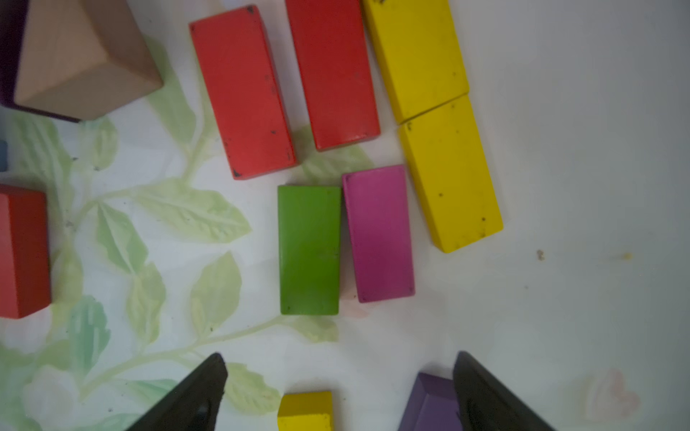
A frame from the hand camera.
What's the camera's distance to the surface at x=430, y=223 in centimetres? Answer: 11.8 cm
How far into the scene is the surface at x=492, y=226, counting from the camera in centimetres? Answer: 11.2 cm
I need to know: is the surface at x=512, y=258 nearer the camera than the surface at x=90, y=50 is? Return a boolean. Answer: false
How far from the camera would you say the surface at x=258, y=39 is in centimetres? Answer: 9.9 cm
Find the distance between the surface at x=431, y=198 and the camera. [centimetres] Answer: 11.0 cm
Tell me if the surface at x=292, y=180 is beyond 20 cm from the camera. Return a boolean. Answer: false
How far from the surface at x=492, y=226 is the surface at x=90, y=50 in centimetres? Answer: 17.5 cm
Any idea how far the surface at x=258, y=39 is from the surface at x=292, y=180 in centimetres? Answer: 5.7 cm
